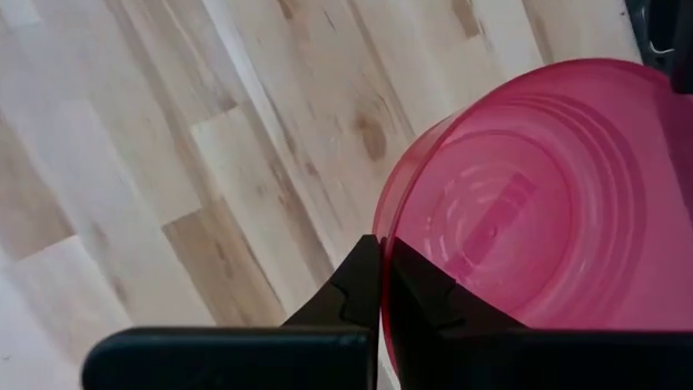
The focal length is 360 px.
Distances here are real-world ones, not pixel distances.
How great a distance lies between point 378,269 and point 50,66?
24.6 cm

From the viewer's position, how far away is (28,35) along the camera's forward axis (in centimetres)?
21.2

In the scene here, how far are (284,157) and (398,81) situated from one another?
99 millimetres

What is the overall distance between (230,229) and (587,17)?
0.328 m

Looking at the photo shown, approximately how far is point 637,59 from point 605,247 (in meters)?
0.263

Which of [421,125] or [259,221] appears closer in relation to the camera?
[259,221]

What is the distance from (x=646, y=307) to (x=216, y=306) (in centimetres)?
23.1

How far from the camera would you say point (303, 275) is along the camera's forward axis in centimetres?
25.4

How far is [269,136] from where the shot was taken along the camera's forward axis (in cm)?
24.5

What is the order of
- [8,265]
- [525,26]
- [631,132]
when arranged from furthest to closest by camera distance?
1. [525,26]
2. [8,265]
3. [631,132]

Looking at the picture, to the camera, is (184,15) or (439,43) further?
(439,43)

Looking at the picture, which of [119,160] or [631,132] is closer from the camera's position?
[631,132]

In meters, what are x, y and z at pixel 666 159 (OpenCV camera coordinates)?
(0.106, -0.012, 0.117)

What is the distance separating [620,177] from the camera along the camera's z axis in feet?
0.420

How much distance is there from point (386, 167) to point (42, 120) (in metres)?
0.218

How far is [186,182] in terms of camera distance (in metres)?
0.235

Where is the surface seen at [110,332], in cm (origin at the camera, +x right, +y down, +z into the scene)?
(-15.2, 8.9, 23.0)

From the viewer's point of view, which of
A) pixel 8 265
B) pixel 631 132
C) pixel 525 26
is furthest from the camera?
pixel 525 26

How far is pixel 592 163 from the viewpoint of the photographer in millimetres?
130

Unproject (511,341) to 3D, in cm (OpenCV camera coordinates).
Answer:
(1.8, 1.6, 3.8)

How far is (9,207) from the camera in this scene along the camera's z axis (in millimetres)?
215

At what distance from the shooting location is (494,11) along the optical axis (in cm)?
27.4

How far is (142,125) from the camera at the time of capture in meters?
0.228
